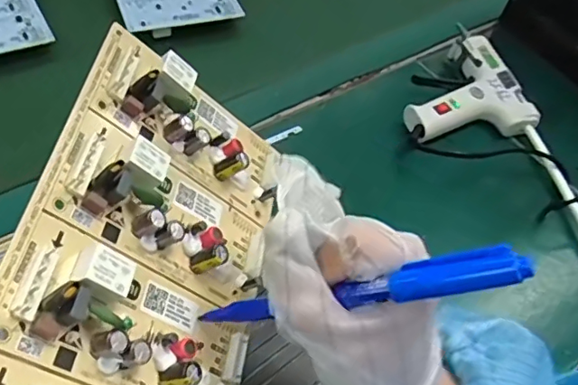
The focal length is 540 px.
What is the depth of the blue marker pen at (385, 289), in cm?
21.1
